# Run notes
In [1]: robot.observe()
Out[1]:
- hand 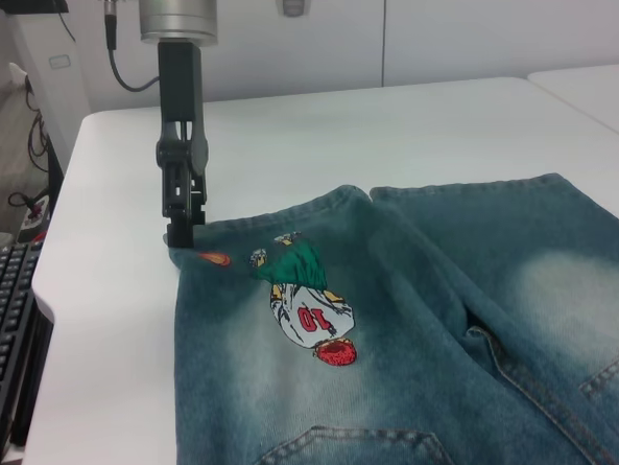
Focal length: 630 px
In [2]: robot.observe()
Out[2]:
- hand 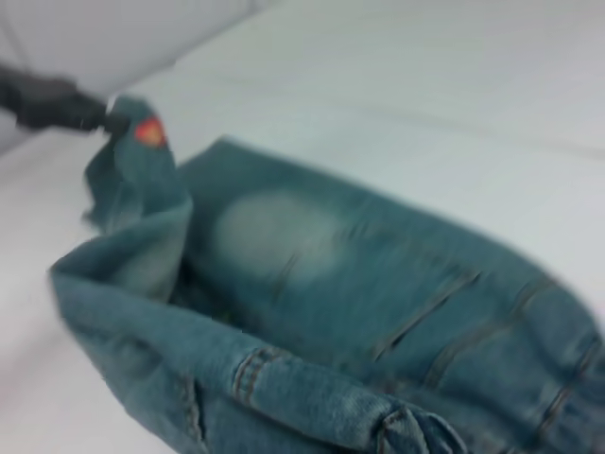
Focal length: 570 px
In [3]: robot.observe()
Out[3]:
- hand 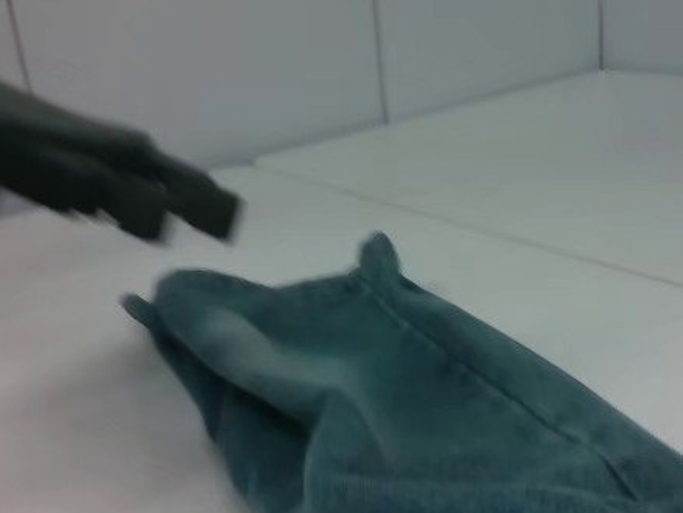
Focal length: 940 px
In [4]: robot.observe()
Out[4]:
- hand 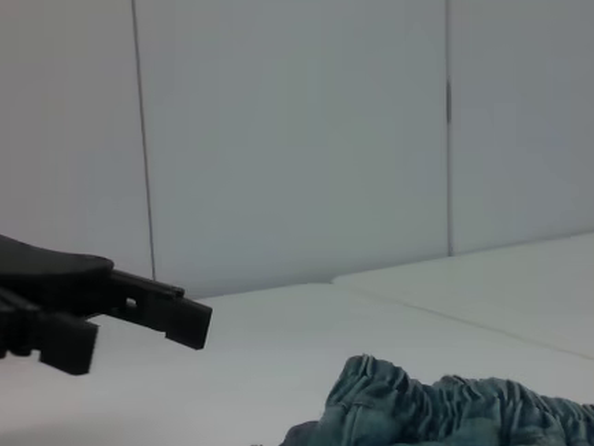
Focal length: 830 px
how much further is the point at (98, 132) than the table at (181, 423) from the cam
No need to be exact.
274 mm
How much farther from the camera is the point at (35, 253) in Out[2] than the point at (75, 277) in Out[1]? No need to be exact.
117 mm
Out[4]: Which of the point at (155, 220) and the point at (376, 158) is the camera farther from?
the point at (376, 158)
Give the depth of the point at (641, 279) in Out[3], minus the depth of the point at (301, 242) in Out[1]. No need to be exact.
94 mm
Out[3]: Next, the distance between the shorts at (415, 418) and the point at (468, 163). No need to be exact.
516 mm
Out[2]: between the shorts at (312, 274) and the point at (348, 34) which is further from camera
the point at (348, 34)
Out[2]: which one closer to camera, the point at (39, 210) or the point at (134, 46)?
the point at (39, 210)
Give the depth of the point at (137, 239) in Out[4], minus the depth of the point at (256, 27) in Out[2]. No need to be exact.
-190 mm
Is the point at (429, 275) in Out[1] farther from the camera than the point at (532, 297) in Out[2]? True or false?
true
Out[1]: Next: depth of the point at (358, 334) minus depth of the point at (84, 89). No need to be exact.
-389 mm
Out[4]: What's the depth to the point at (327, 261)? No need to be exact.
942 mm
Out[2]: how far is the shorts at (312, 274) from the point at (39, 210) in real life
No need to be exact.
397 mm
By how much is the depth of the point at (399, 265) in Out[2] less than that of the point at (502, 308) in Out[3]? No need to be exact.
142 mm
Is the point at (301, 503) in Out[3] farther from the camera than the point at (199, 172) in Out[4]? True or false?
false
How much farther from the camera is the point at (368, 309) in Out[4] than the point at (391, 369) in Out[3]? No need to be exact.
333 mm
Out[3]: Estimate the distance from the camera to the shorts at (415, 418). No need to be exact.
423 mm
